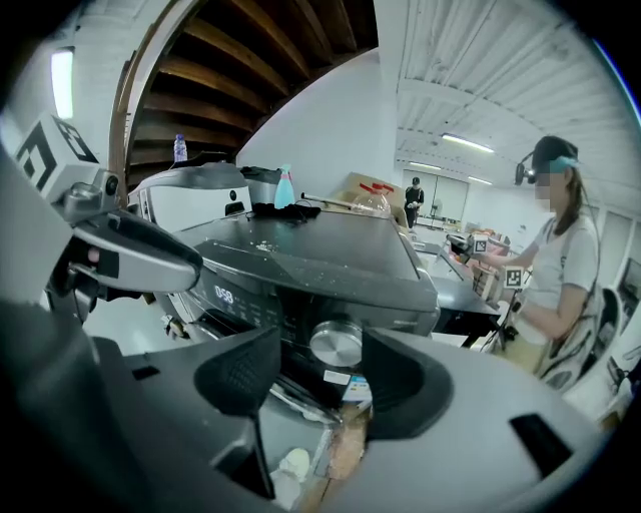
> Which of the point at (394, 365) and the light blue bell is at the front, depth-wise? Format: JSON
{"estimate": null}
> Let me know the depth of the dial. (in cm) Format: JSON
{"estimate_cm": 15}
